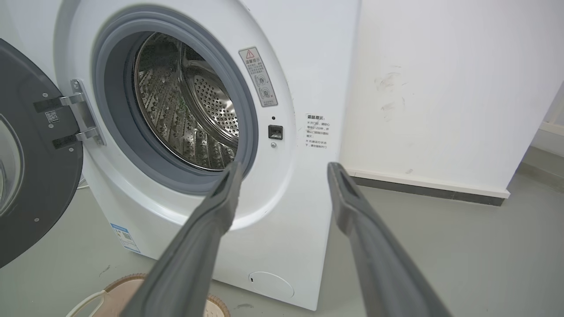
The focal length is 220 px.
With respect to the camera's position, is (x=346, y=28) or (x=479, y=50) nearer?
(x=346, y=28)

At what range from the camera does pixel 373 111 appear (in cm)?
83.4

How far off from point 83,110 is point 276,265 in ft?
1.723

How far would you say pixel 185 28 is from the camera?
29.7 cm

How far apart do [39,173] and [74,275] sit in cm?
44.5

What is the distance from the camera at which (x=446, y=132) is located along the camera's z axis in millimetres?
777

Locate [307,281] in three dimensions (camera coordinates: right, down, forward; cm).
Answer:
(6.0, 27.7, 46.8)

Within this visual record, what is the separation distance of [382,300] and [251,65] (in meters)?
0.299

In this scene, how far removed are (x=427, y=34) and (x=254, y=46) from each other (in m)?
0.674

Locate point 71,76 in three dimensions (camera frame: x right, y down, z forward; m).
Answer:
(-0.415, -0.158, 0.409)

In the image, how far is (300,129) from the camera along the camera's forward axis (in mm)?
299

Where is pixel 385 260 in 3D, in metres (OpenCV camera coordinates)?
(0.031, 0.031, 0.062)

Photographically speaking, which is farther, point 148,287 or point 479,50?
point 479,50

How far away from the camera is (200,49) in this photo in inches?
11.88

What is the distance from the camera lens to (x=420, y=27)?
2.165 ft

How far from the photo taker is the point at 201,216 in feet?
0.257

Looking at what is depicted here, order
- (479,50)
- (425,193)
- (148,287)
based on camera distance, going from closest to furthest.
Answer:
(148,287) < (479,50) < (425,193)

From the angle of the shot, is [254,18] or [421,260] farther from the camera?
[421,260]

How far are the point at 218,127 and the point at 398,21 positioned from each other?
2.351 feet

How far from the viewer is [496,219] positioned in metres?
0.781

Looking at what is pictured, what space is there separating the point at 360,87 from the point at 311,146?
61.5cm

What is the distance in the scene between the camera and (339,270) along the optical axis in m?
0.640

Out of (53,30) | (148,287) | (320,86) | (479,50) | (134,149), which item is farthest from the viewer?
(479,50)
